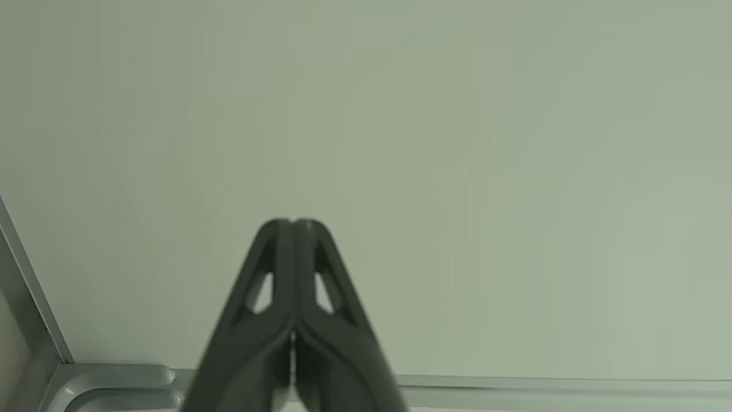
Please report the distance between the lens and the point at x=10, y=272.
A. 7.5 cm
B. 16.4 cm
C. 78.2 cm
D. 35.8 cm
C
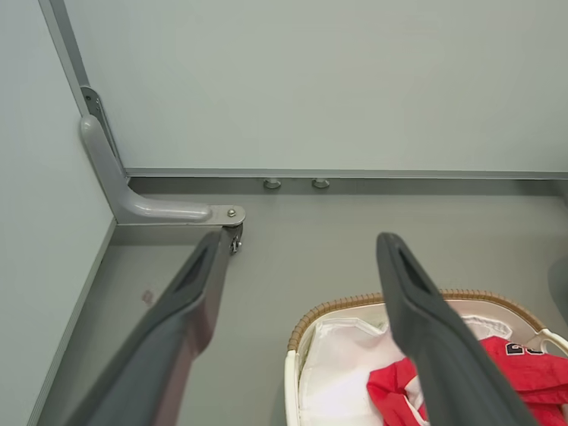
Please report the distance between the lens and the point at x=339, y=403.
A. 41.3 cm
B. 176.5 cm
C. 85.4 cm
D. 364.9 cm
A
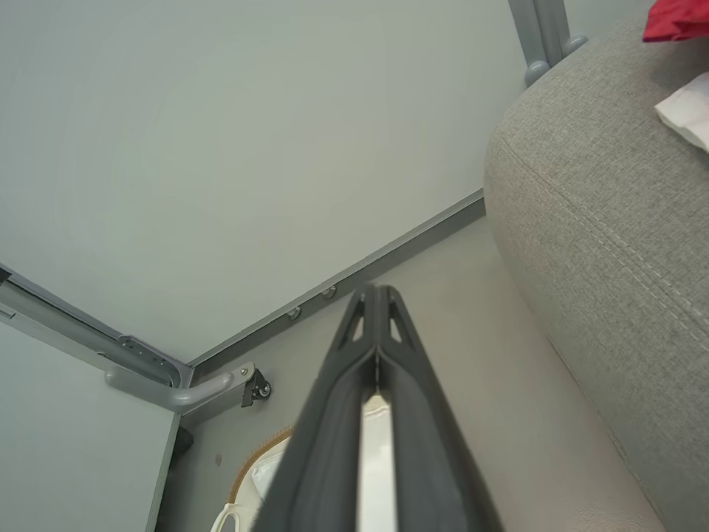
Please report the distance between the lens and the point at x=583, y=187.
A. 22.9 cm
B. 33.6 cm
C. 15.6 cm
A
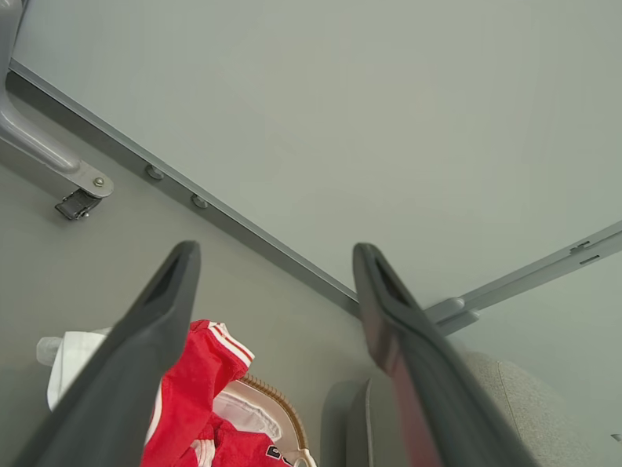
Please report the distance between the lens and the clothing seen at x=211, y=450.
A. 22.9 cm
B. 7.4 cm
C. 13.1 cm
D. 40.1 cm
D
